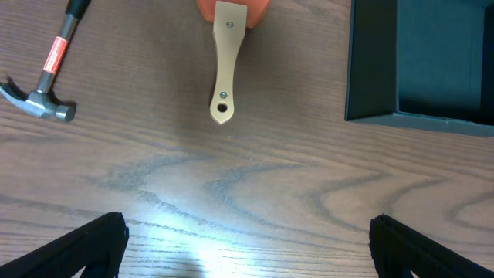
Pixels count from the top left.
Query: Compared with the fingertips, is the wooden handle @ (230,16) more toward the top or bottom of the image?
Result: The wooden handle @ (230,16) is closer to the top edge than the fingertips.
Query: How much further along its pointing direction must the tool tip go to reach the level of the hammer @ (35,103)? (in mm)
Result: 149 mm along the approach axis.
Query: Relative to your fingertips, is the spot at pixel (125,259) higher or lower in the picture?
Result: In the picture, the spot at pixel (125,259) appears lower than the fingertips.
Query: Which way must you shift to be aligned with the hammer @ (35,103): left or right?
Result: From what I can see, left.
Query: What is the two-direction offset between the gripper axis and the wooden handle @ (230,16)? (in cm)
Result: You'd move 2.0 cm to the left and 7.3 cm up.
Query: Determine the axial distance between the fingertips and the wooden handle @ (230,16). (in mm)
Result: That'd be 223 mm.
